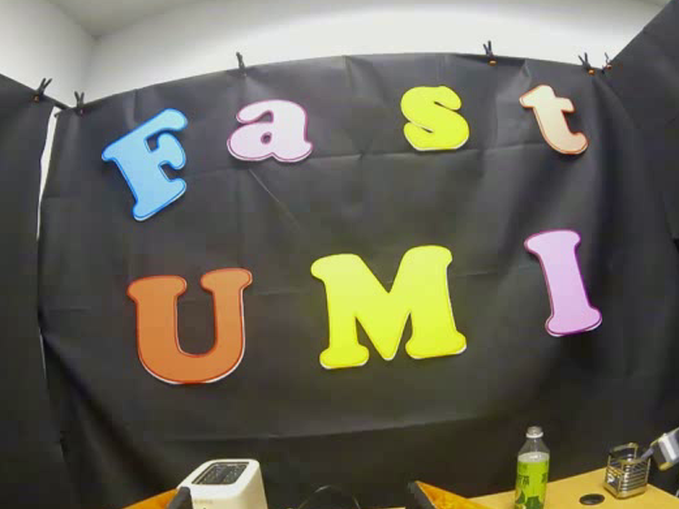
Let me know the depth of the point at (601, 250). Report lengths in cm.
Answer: 90.3 cm
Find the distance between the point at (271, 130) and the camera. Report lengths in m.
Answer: 1.061 m
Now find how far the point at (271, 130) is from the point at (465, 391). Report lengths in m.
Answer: 0.877 m
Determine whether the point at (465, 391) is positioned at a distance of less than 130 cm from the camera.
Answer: yes
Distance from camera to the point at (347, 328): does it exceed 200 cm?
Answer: no
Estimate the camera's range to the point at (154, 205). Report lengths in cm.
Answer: 99.7 cm
